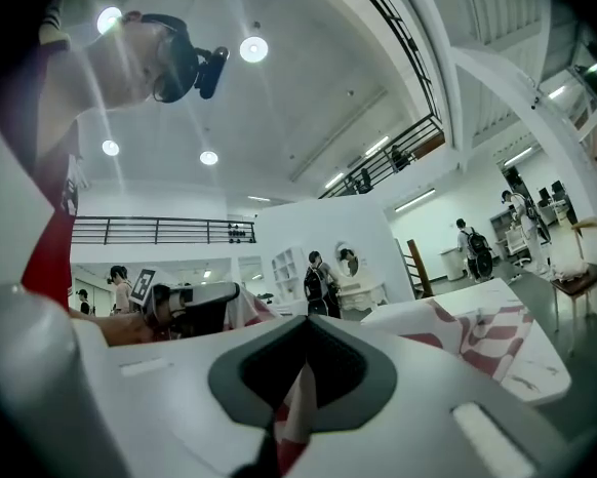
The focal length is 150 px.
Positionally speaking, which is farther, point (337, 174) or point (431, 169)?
point (337, 174)

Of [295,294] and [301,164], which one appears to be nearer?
[295,294]

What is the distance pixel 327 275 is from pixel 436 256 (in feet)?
11.065

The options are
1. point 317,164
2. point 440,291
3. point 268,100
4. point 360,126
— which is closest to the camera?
point 440,291

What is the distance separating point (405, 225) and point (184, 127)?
23.837ft

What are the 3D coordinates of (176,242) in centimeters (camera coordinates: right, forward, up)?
(-343.6, 383.3, -8.9)

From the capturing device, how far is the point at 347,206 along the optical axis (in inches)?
98.12

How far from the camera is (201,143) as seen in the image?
14.145 feet

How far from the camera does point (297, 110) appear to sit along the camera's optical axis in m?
4.152

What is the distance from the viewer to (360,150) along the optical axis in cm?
619.7

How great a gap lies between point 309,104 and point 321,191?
186.09 inches

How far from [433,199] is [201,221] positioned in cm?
675.6

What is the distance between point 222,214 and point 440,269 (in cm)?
703.2

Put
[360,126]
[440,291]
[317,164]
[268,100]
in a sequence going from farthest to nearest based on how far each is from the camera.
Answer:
1. [317,164]
2. [360,126]
3. [268,100]
4. [440,291]

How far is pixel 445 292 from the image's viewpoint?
220.0 centimetres

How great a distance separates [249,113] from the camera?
389.3cm

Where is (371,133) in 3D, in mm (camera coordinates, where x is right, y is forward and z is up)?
(2977, 5361, 4410)

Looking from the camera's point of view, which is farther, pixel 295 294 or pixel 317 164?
pixel 317 164

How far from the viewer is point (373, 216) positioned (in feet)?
7.098

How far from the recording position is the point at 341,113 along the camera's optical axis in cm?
445.3

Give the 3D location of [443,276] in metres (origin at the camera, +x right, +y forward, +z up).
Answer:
(3.752, 3.025, -0.971)

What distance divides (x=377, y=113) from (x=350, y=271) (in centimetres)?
598.4

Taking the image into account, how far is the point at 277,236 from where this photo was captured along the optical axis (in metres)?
4.159
